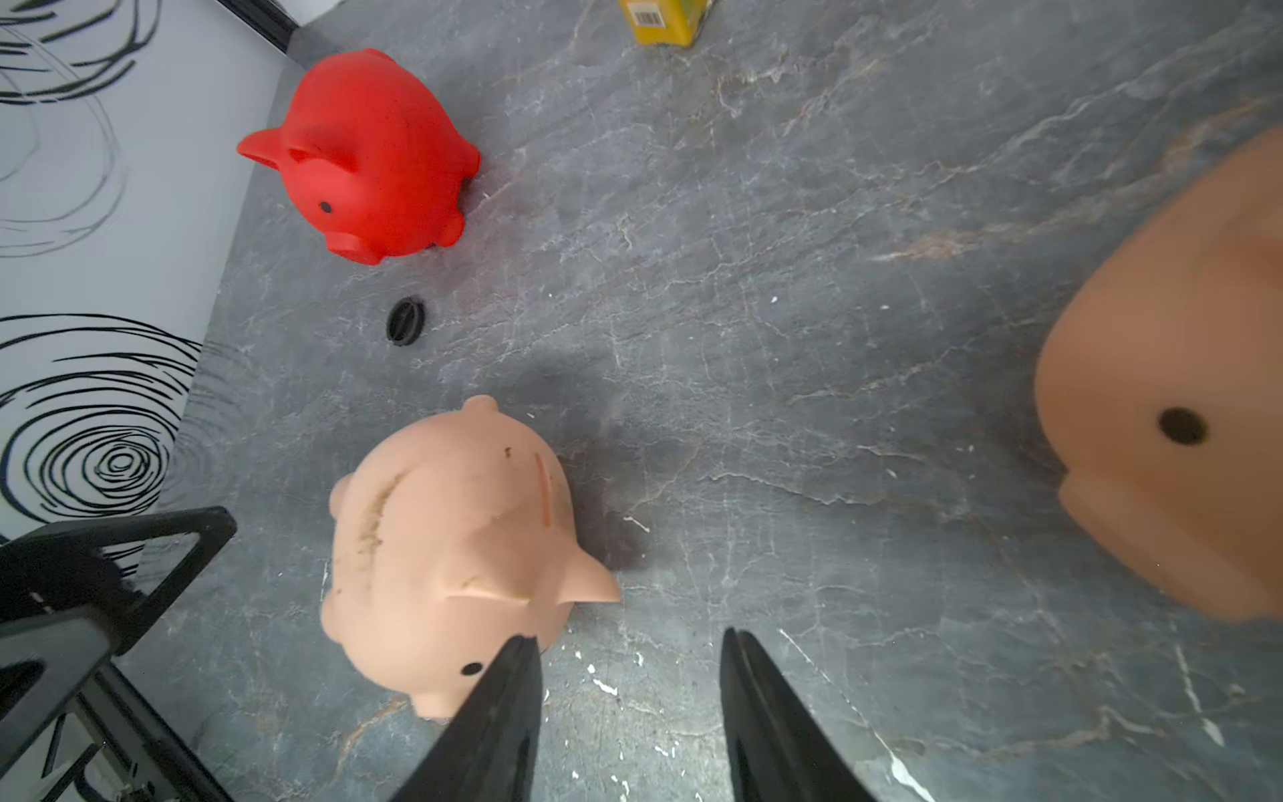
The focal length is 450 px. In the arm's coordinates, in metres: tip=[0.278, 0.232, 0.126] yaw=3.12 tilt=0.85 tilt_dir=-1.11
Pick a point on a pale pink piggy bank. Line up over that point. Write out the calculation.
Pale pink piggy bank: at (461, 561)
Spot straight below the gripper: (757, 591)
Offset right in the image ~ -0.077 m
Offset up in the image ~ 0.014 m
Image right, in the arm's axes = (cos(yaw), sin(yaw)) = (cos(3.12), sin(3.12)) = (-1.000, 0.022)
Image up, in the arm's axes = (-sin(yaw), cos(yaw)) = (-0.022, -1.000)
Move = offset right * image right + offset up * image up = -0.077 * (-1.000, 0.022) + 0.014 * (-0.022, -1.000) = (0.077, -0.016) m
Goal = tip + move = (0.278, 0.232) + (0.077, -0.016) = (0.355, 0.216) m
Distance to move = sqrt(0.077**2 + (-0.016)**2) = 0.079 m
Lined up already (within 0.02 m)? 0.079 >= 0.02, so no
